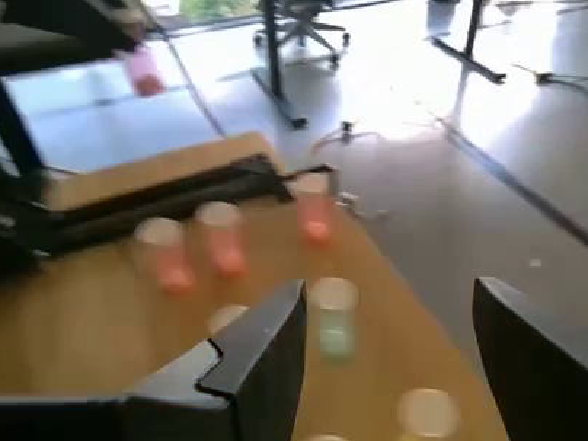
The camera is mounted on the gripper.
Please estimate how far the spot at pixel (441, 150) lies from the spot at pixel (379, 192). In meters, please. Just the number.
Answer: 0.5
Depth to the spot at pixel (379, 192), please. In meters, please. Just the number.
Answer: 2.1
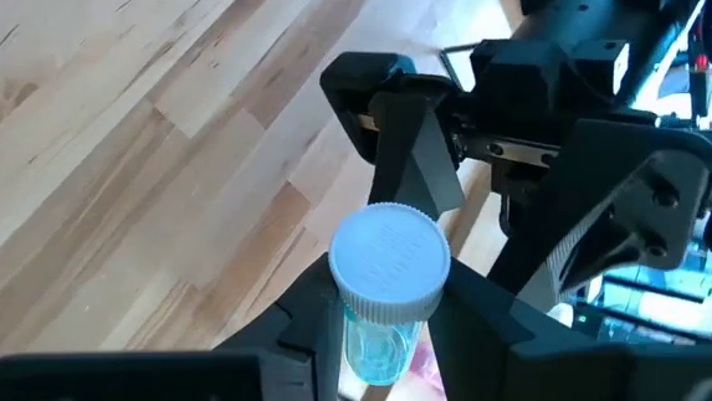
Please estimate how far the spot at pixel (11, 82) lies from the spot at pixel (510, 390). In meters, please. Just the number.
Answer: 0.3
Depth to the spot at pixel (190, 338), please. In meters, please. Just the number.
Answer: 0.3
